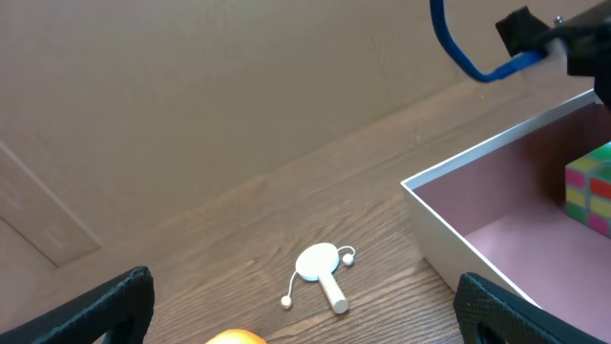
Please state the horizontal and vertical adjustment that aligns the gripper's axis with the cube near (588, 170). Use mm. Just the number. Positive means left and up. [-218, -31]
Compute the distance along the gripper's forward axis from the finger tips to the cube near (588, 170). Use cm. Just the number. 14.4
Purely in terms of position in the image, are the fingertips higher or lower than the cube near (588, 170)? lower
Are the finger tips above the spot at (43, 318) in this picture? yes
